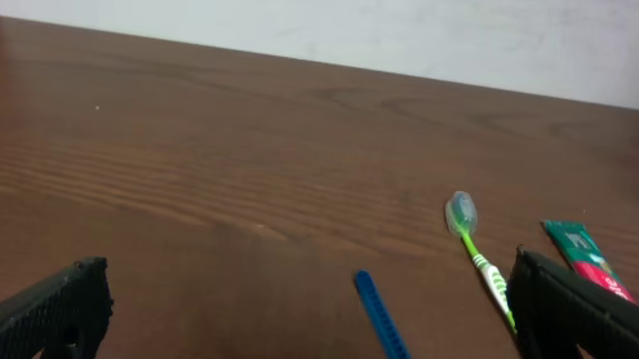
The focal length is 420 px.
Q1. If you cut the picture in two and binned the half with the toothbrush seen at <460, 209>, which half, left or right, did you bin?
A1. Right.

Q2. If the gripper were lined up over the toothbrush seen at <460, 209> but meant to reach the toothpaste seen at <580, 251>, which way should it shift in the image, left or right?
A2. Right.

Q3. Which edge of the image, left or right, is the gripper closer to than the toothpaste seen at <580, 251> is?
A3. Left.

